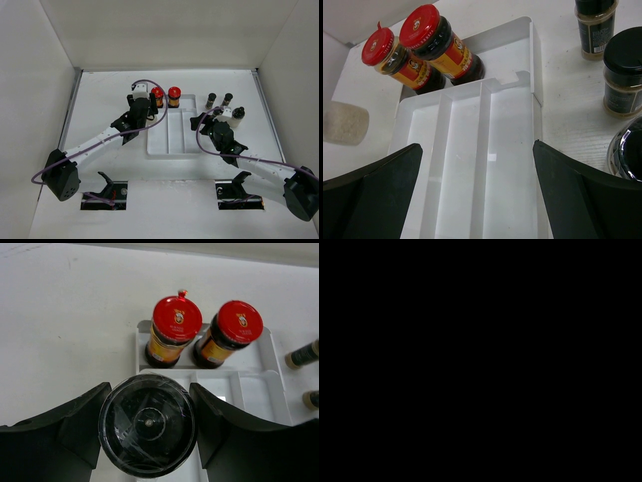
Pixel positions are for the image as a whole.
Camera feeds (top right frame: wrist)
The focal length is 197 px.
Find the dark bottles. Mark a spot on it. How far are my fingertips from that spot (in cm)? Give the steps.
Where the fingertips would meet: at (477, 146), depth ≈ 14.9 cm
Dark bottles: at (595, 25), depth ≈ 21.0 cm
Ahead = object depth − fingertip depth = 21.0 − 14.9 = 6.1 cm
Right of the fingertips ≈ 12.6 cm
Down from the fingertips ≈ -12.3 cm
Total distance = √(ahead² + right² + down²) = √(6.1² + 12.6² + (-12.3)²) = 18.6 cm
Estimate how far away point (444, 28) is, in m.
0.253
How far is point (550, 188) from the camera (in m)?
0.111
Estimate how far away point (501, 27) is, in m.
0.315
